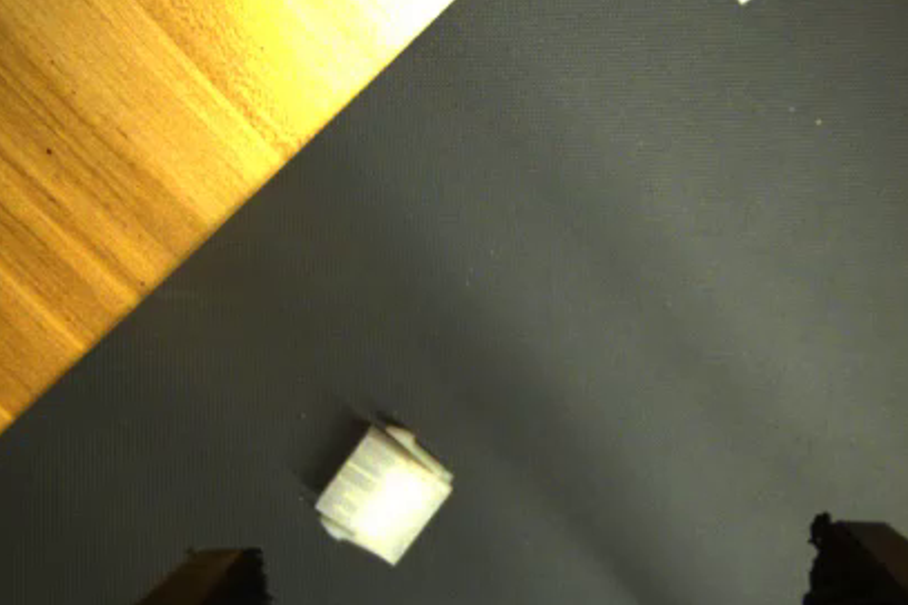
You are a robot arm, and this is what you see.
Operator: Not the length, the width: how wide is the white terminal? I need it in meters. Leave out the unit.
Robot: 0.021
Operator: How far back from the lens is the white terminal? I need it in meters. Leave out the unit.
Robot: 0.284
